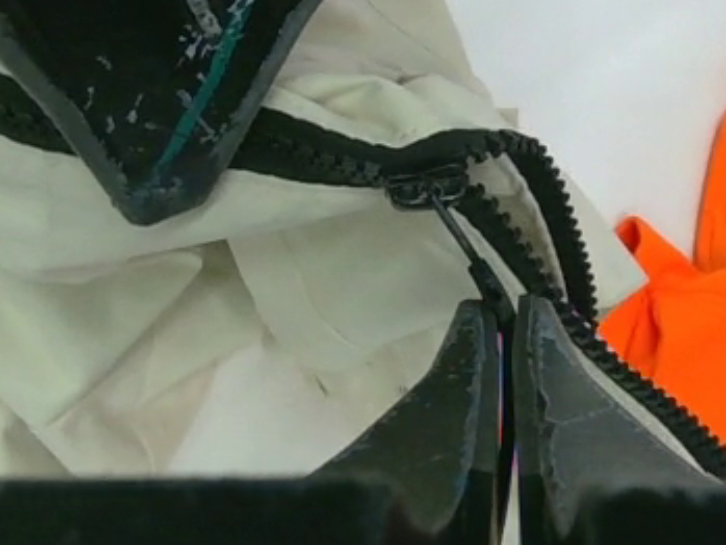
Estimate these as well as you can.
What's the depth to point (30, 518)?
Around 3.7 cm.
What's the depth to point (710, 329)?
Around 48.3 cm.
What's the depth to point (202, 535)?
Around 3.5 cm.
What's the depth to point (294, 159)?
Around 15.8 cm.
